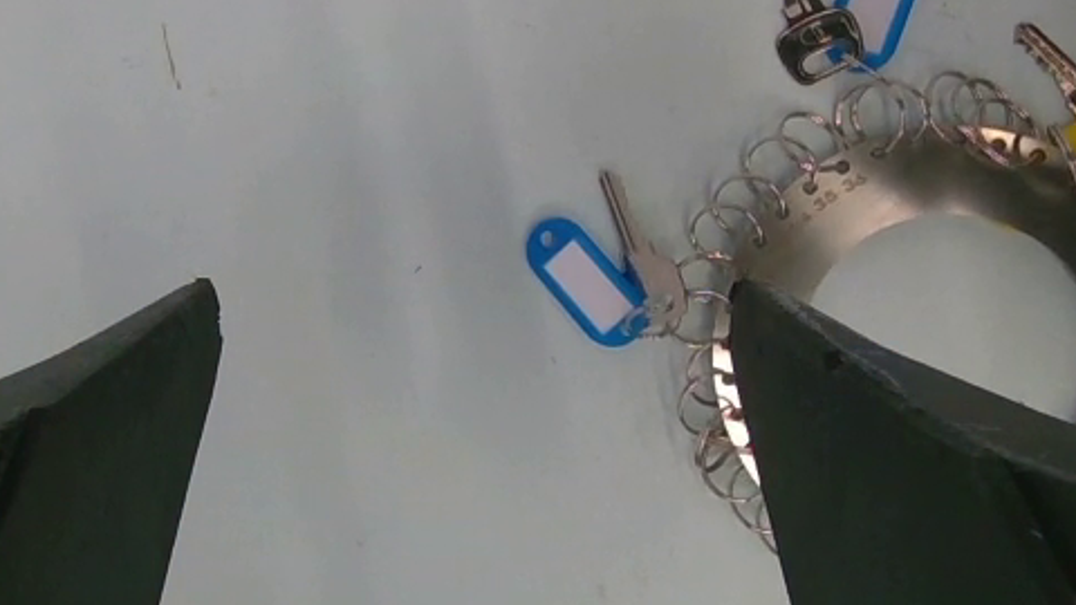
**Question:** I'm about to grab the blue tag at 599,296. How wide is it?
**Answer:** 21 mm

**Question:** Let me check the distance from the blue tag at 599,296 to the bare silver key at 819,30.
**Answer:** 110 mm

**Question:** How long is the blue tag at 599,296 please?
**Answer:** 49 mm

